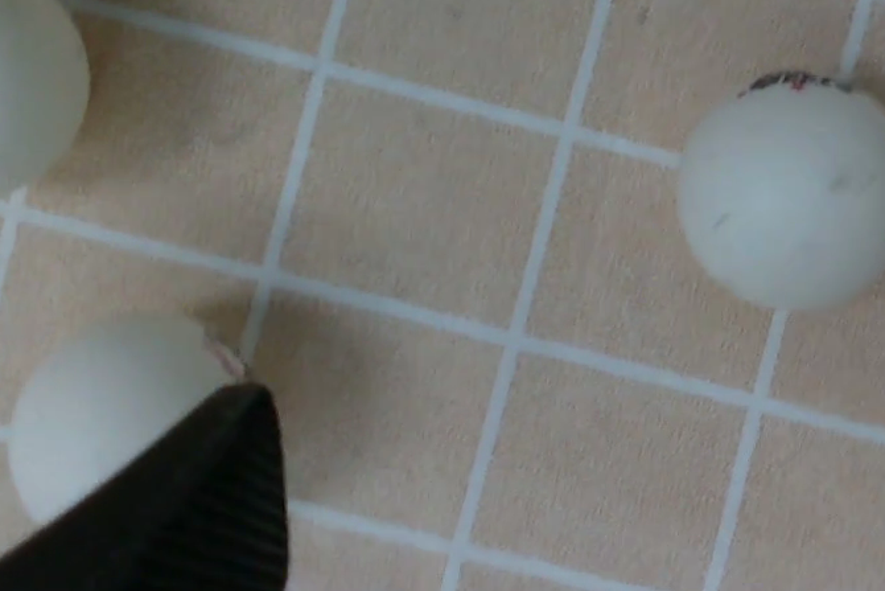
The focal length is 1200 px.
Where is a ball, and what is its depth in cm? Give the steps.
Location: (795, 191)
Edge pixels: (761, 304), (827, 79)
Size in pixels = sqrt((827 - 761)^2 + (304 - 79)^2) = 234 px
Real size ≈ 3.8 cm
Distance from the camera = focal length * real size / size in pixels = 1200 * 3.8 / 234 = 19.5 cm
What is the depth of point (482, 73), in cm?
22.6
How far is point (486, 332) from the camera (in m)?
0.227
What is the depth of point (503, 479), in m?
0.227
